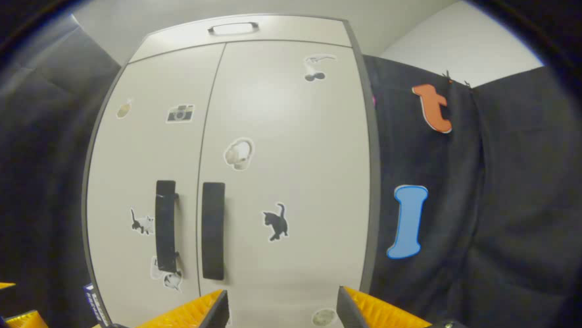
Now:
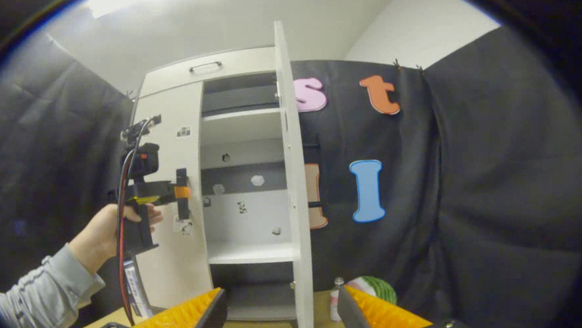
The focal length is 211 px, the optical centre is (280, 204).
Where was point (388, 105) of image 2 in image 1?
[440, 122]
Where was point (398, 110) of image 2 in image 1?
[449, 129]
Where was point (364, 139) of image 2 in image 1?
[413, 159]
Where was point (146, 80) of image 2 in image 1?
[146, 41]
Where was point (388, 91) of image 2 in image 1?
[441, 106]
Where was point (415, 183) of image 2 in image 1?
[456, 218]
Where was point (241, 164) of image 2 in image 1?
hidden
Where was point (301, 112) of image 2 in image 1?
hidden
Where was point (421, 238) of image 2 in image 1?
[447, 277]
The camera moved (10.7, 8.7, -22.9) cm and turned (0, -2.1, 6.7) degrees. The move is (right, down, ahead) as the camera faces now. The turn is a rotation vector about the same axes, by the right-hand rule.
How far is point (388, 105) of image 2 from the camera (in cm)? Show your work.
In image 1: (440, 122)
Lens distortion: too large to triangulate
Depth ≈ 83.2 cm
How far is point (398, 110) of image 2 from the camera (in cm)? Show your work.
In image 1: (449, 129)
Lens distortion: too large to triangulate
Depth ≈ 82.5 cm
